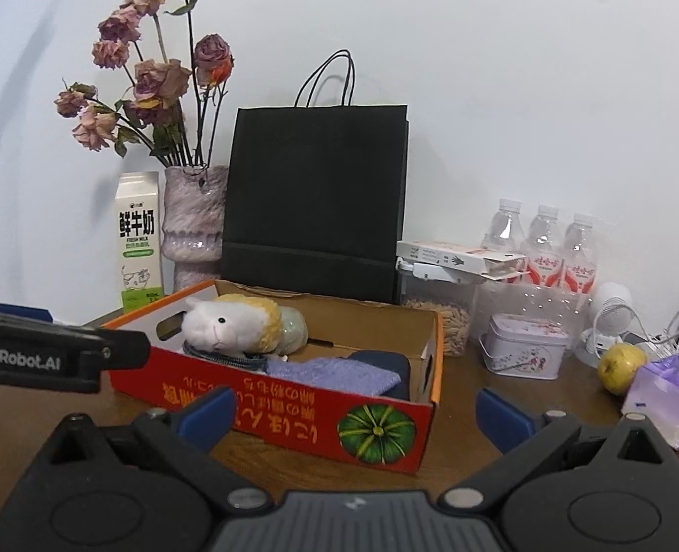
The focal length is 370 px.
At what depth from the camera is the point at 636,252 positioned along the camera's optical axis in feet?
1.530

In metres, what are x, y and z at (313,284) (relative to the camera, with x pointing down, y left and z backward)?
(0.011, 0.034, -0.495)

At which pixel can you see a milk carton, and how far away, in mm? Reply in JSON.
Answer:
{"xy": [138, 238], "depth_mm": 513}

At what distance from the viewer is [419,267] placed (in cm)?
45.5

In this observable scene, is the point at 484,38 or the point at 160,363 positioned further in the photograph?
the point at 484,38

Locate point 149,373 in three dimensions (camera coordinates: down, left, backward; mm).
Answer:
(87, 178, -303)

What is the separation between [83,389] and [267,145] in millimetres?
434

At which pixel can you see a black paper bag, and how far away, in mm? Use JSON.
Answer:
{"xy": [314, 203], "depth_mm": 478}

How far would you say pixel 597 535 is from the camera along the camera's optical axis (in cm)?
3.5

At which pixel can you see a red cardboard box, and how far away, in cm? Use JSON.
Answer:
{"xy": [277, 397], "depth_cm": 26.7}

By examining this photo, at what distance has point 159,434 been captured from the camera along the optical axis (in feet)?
0.240

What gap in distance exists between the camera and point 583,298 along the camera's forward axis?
462 millimetres

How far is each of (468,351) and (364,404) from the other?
300 millimetres

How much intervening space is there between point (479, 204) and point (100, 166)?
2.615 ft

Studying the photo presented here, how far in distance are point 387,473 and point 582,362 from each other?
400 millimetres

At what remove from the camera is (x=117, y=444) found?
0.073 meters

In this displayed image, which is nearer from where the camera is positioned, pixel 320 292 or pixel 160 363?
pixel 160 363

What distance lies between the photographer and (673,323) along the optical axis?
45.6 cm

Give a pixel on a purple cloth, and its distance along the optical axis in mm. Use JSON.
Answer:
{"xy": [332, 374], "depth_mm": 366}

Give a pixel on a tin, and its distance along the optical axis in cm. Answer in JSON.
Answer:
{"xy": [525, 350], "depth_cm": 41.8}

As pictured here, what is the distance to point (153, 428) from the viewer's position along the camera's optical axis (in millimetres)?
76

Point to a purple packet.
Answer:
[672, 397]

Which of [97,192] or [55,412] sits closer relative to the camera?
[55,412]
